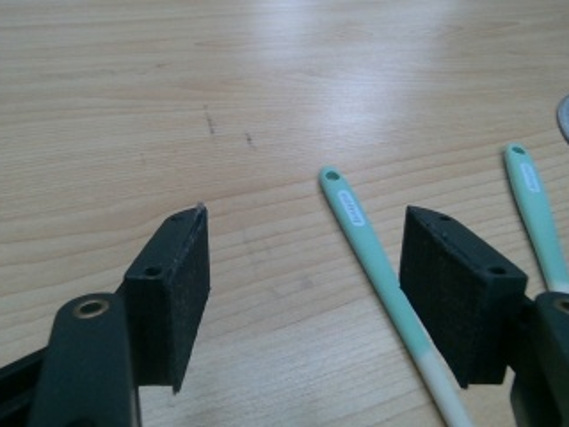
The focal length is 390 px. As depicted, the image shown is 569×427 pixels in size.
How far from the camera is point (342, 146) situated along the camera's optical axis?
0.800ft

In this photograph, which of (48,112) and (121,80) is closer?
(48,112)

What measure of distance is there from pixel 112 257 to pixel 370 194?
13.9 cm

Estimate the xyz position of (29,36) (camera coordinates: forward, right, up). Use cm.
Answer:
(28.4, -19.5, 13.5)

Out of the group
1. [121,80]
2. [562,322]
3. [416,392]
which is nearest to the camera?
[562,322]

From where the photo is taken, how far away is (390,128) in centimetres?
26.1

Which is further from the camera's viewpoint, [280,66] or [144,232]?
[280,66]

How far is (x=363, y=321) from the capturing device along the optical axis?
17.1cm

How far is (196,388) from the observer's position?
5.69 inches

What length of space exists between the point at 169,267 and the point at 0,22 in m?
0.34

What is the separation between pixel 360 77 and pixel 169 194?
17.9 cm

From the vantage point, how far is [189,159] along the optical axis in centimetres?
22.1

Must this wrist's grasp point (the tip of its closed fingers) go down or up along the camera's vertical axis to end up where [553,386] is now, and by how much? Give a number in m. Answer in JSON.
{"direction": "down", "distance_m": 0.018}

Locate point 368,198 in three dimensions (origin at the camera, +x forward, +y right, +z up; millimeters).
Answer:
(219, 47, 8)

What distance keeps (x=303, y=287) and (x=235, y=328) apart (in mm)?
36

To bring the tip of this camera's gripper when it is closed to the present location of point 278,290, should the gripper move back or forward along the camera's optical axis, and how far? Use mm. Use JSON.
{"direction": "forward", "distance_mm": 61}

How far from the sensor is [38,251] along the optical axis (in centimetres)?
17.2

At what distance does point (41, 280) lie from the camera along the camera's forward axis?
6.45 inches

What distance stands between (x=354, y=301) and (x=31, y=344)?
135 millimetres

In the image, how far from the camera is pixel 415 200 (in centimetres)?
22.2

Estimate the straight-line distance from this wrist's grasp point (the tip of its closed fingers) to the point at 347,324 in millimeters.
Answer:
72

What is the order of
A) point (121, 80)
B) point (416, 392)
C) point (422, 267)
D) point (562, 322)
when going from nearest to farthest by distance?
1. point (562, 322)
2. point (422, 267)
3. point (416, 392)
4. point (121, 80)

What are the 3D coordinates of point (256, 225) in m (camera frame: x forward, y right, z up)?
(0.197, -0.014, -0.006)

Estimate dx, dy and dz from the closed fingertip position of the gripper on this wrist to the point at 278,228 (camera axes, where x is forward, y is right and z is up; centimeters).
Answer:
(8.4, -0.8, 0.0)

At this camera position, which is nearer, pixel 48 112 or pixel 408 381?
pixel 408 381

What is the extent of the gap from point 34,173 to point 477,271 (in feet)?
0.70

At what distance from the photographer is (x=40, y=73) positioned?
0.841 feet
